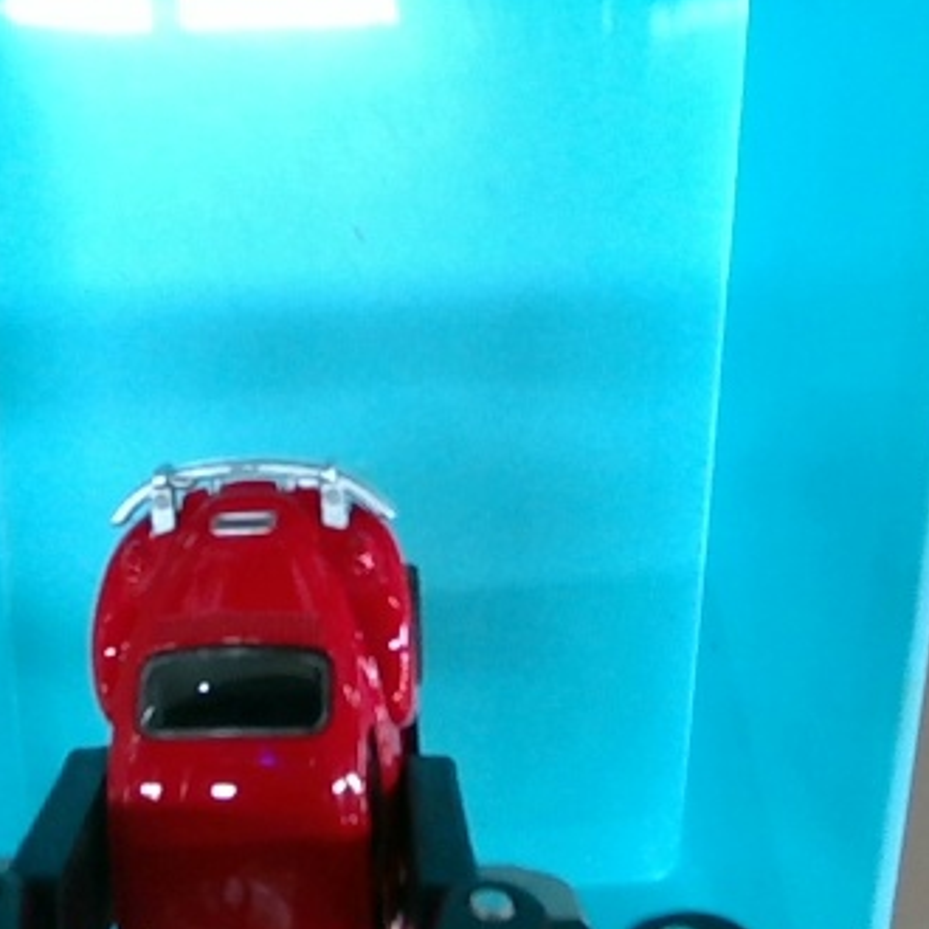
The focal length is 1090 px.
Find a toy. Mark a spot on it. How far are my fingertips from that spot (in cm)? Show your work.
Where the fingertips would meet: at (267, 820), depth ≈ 16.4 cm
Toy: at (254, 617), depth ≈ 13.9 cm
Forward = object depth - fingertip depth = 13.9 - 16.4 = -2.5 cm
Right of the fingertips ≈ 0.0 cm
Down from the fingertips ≈ -3.5 cm
Straight-line distance = √(forward² + right² + down²) = √((-2.5)² + 0.0² + (-3.5)²) = 4.3 cm
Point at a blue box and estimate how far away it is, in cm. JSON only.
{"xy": [505, 144], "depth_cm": 31.2}
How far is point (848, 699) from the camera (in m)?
0.27
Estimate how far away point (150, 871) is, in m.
0.14
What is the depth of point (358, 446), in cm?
33.0
